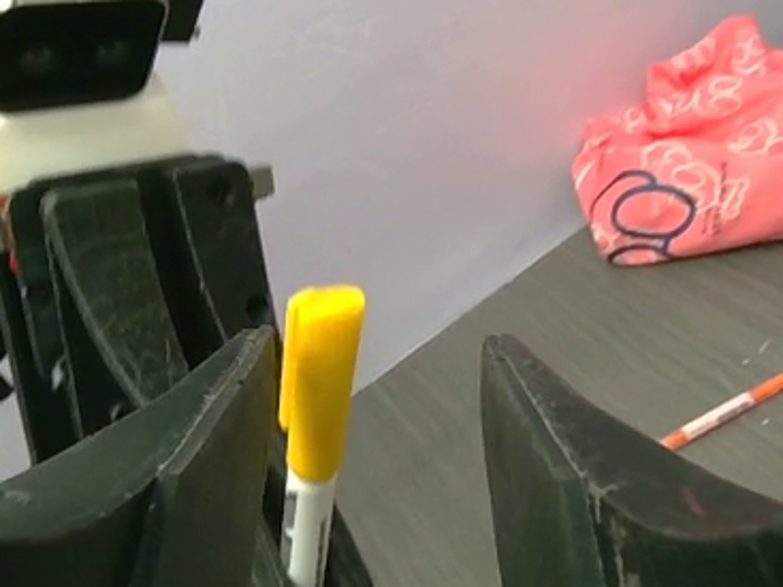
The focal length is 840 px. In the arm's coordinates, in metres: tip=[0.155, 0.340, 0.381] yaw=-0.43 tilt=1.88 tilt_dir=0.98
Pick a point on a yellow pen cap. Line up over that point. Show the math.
Yellow pen cap: pixel (325, 319)
Going straight down, the gripper lands at: (375, 349)
Error right in the image ~ -0.004 m
Error up in the image ~ -0.001 m
Image right, in the arm's axes = (cos(yaw), sin(yaw)) = (cos(-0.43), sin(-0.43)) = (0.909, -0.417)
Image up, in the arm's axes = (-sin(yaw), cos(yaw)) = (0.417, 0.909)
Move = error right * image right + error up * image up = -0.004 * (0.909, -0.417) + (-0.001) * (0.417, 0.909) = (-0.004, 0.001) m
New position = tip + move = (0.155, 0.340) + (-0.004, 0.001) = (0.151, 0.341) m
Distance to move = sqrt((-0.004)**2 + 0.001**2) = 0.004 m
Lined up already (within 0.02 m)? 0.004 < 0.02, so yes
